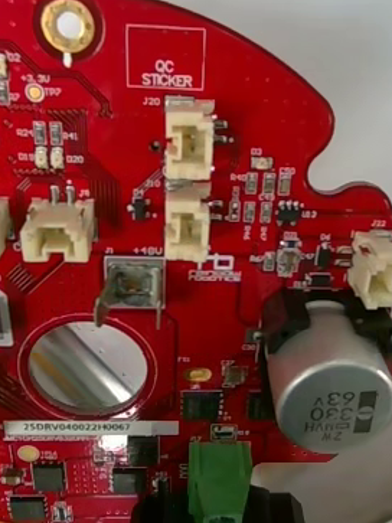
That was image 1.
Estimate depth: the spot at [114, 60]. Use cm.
8 cm
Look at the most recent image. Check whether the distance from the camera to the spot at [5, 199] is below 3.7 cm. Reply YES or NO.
NO
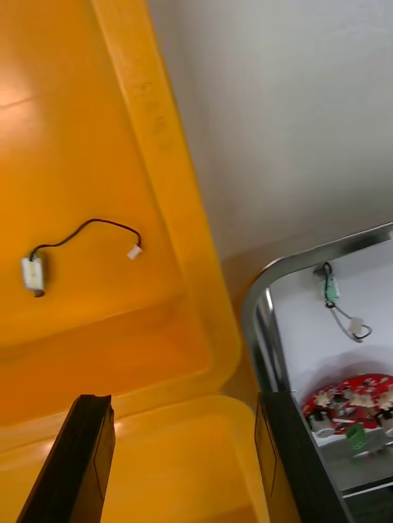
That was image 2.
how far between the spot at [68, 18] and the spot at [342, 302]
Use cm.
24 cm
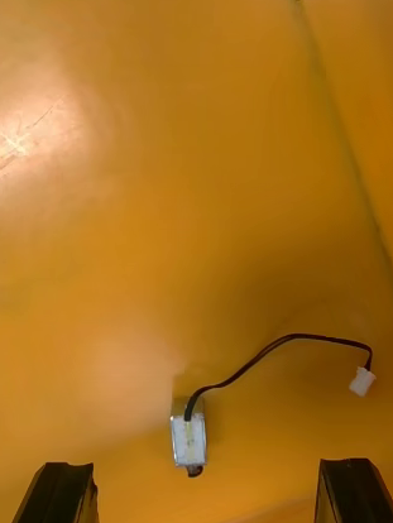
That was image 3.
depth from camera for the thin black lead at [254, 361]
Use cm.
17 cm
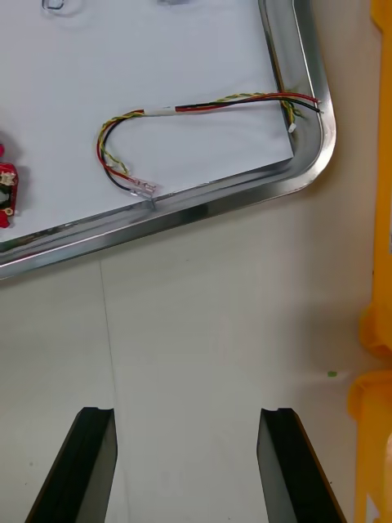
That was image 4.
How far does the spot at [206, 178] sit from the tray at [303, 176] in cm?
7 cm
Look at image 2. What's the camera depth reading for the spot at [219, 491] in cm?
31 cm
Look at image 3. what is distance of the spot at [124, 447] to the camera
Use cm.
18 cm
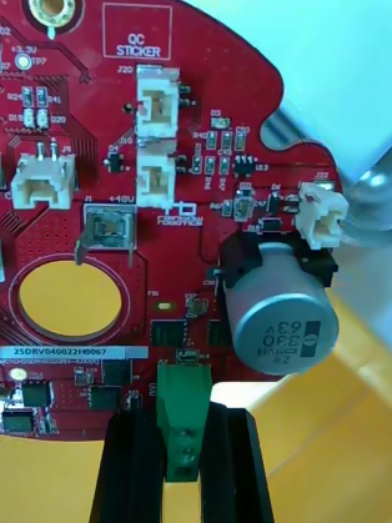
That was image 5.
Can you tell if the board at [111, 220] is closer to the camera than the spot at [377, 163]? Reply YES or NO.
YES
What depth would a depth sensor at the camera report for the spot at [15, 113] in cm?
8 cm
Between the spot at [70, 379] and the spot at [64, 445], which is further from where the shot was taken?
the spot at [64, 445]
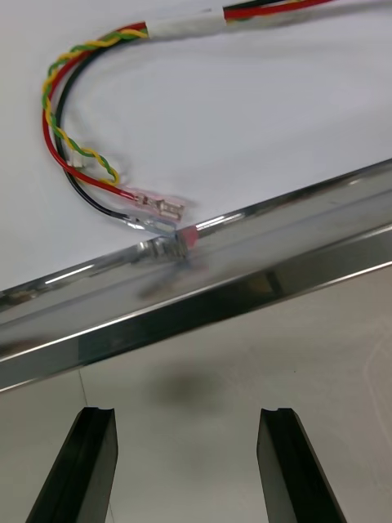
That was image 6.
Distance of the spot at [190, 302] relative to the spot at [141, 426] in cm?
8 cm
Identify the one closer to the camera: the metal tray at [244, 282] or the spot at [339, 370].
the metal tray at [244, 282]
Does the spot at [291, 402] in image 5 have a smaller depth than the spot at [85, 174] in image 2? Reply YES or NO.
NO
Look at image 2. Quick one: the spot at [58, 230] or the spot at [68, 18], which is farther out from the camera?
the spot at [58, 230]
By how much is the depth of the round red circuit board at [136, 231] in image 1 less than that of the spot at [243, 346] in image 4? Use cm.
19 cm
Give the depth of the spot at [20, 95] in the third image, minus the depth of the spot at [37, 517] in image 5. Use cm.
-17 cm
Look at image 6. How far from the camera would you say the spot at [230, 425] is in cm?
14 cm
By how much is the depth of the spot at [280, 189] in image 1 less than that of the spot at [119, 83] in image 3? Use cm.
5 cm
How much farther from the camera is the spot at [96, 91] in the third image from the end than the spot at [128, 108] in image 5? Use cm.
16 cm
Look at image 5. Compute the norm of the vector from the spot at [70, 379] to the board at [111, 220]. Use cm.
4 cm
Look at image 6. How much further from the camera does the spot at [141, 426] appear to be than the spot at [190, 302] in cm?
5 cm
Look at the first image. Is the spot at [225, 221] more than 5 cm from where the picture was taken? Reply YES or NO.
YES
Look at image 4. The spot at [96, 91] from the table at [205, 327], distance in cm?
20 cm
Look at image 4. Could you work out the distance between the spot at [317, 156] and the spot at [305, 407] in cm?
21 cm
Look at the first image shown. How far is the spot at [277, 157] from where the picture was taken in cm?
8 cm
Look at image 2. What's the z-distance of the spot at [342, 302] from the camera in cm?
23 cm
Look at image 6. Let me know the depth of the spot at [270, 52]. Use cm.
10 cm
